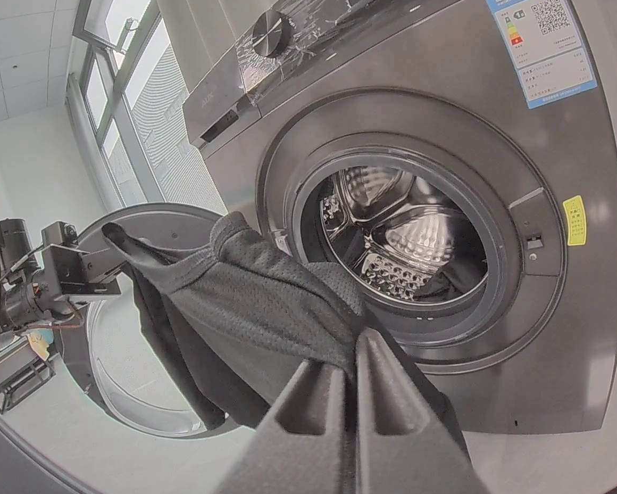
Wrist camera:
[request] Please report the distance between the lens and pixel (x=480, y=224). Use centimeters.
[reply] 27 centimeters
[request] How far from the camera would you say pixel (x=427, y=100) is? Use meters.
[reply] 0.23 meters
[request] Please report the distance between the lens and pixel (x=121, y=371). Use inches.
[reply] 17 inches
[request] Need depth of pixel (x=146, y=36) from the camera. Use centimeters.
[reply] 156 centimeters
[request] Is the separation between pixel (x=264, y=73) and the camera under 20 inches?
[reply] yes
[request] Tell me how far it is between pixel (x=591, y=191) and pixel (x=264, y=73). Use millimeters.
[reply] 393 millimeters
